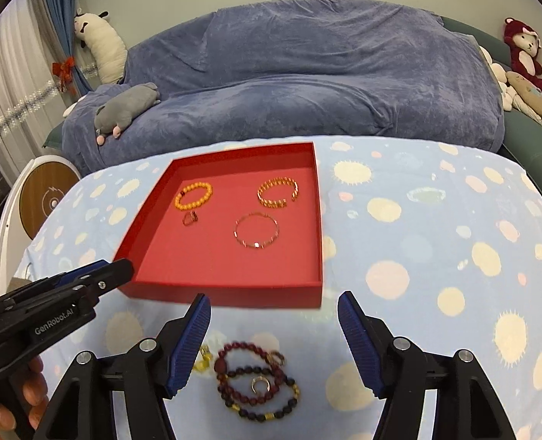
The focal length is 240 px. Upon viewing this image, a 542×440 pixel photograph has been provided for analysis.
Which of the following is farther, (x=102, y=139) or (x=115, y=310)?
(x=102, y=139)

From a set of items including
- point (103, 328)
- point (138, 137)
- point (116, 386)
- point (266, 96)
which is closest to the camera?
point (116, 386)

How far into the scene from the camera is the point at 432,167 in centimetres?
34.3

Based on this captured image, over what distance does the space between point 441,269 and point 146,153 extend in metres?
1.11

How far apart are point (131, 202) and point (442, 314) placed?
51.6 centimetres

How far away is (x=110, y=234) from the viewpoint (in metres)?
0.35

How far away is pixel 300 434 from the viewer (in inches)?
5.26

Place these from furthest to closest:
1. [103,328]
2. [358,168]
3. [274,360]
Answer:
[358,168] > [103,328] > [274,360]

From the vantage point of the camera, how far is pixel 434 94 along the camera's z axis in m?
0.71

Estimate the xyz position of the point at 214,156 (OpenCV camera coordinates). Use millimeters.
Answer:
(-94, -106, 379)

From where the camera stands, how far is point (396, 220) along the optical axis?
27.5 cm

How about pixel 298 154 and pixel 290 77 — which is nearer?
pixel 298 154

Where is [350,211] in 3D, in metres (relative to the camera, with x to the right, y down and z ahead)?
(0.103, -0.012, 0.298)

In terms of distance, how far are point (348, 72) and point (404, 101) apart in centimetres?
38.1

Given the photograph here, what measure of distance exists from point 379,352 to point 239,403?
15.9 cm

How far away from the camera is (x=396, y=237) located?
25.7 cm

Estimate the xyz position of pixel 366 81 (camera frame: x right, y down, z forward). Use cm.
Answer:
(42.2, -63.7, 88.1)

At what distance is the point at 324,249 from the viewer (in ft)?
0.87

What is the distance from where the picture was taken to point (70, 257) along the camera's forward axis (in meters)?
0.33

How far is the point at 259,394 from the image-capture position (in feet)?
0.54

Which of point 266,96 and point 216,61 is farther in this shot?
point 216,61

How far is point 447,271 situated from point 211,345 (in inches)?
10.54

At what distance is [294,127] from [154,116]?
0.68 meters
